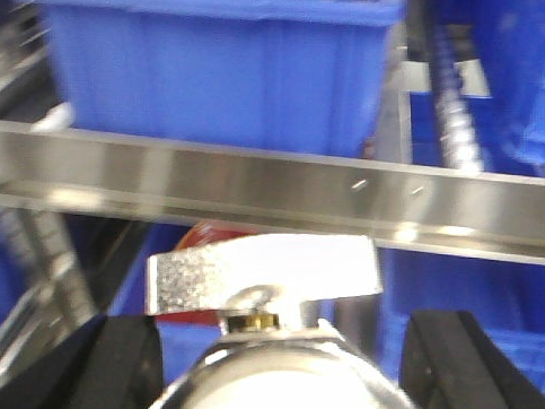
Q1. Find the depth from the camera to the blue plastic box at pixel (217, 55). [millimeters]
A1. 513

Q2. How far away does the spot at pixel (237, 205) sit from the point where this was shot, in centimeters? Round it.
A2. 61

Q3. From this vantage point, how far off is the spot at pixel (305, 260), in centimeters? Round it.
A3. 12

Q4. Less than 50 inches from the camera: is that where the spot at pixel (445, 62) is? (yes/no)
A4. Yes

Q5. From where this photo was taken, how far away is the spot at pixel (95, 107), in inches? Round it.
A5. 23

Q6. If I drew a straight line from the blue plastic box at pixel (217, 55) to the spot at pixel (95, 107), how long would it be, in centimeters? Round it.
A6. 15

